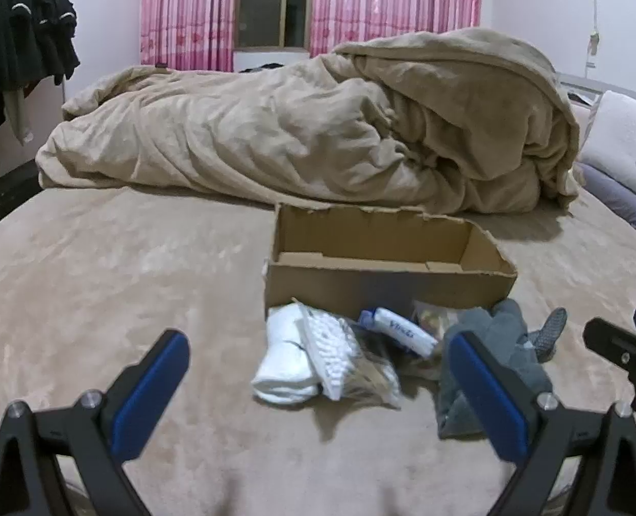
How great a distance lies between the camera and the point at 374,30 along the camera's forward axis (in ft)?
7.00

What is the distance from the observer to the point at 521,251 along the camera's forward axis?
45.6 centimetres

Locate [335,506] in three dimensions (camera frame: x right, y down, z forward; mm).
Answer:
(12, 168, 163)

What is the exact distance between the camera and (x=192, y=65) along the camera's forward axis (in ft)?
7.27

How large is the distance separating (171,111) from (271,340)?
1.598 ft

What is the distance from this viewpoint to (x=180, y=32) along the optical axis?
2023 millimetres

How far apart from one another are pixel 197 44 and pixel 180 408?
2.88 m

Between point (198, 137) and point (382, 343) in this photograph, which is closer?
point (382, 343)

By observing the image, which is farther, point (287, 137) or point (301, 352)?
point (287, 137)

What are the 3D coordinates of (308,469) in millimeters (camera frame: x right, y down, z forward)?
(-7, 150, 186)

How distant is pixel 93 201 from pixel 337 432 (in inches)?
22.66

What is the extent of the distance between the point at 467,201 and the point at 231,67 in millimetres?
2571

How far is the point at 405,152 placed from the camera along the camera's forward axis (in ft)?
1.63

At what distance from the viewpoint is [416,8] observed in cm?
196.8

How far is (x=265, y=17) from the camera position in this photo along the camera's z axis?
2166mm

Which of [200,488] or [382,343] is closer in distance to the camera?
[200,488]

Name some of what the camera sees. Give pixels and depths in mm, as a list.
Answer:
- blue-and-white tissue pack [401,328]: 216 mm
- heaped beige duvet [319,131]: 446 mm

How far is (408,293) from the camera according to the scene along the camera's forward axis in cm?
27.3
